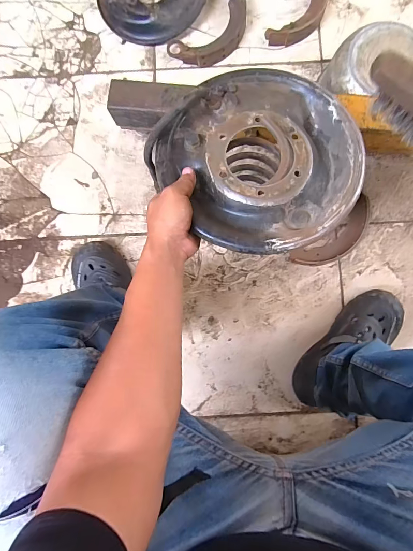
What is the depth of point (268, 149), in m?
0.39
